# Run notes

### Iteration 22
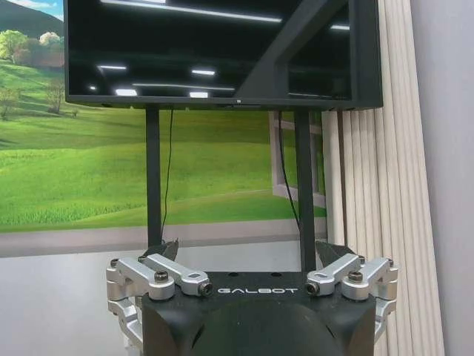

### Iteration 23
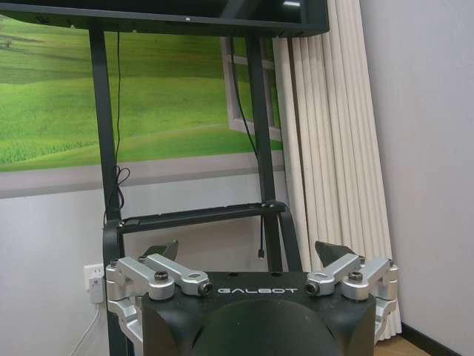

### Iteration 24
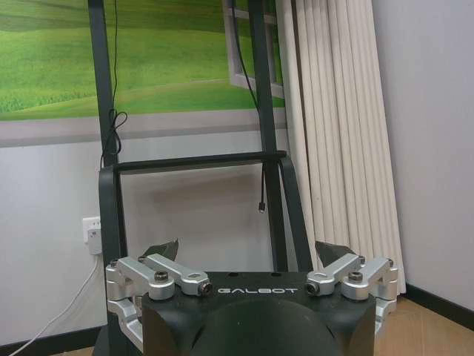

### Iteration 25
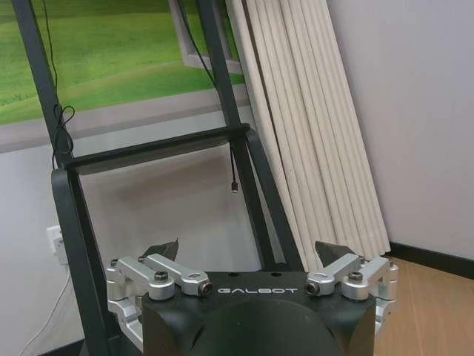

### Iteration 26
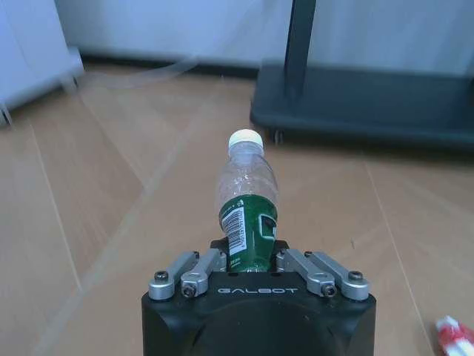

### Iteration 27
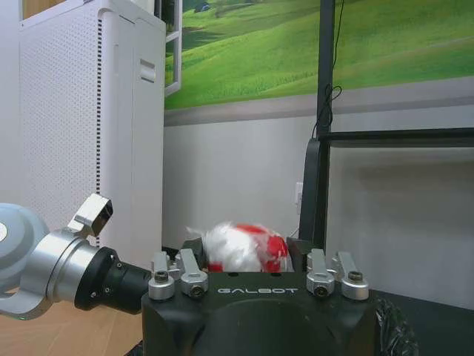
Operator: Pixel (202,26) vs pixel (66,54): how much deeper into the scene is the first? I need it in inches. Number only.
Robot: 13.5
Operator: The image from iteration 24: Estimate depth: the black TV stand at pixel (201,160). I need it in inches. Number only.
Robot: 30.2
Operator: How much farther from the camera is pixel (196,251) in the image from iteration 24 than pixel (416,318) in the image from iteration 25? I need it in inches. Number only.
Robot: 12.9
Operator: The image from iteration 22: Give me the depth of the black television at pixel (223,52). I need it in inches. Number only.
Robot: 34.1
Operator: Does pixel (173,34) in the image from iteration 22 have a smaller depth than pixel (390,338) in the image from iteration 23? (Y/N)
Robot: Y
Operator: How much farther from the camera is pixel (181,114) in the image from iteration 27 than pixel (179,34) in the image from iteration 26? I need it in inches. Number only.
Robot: 19.5
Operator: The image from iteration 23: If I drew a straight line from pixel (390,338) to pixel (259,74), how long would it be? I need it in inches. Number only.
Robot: 44.8
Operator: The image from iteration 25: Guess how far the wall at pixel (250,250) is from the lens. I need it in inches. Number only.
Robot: 43.4
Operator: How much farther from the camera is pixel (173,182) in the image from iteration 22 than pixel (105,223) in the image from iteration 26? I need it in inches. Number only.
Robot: 25.0
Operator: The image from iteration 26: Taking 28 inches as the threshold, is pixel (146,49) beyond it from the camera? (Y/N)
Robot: Y
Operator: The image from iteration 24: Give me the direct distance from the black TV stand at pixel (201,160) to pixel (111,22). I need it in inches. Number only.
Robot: 25.5
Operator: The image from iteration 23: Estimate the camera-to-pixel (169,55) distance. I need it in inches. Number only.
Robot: 42.3
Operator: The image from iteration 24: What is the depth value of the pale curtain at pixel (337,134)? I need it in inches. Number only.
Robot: 40.8
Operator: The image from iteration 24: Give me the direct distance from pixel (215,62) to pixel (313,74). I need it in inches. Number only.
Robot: 14.3
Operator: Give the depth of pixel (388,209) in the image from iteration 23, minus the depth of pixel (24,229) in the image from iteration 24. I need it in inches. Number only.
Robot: 7.3
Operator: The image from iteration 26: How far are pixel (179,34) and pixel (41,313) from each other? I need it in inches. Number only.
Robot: 35.1
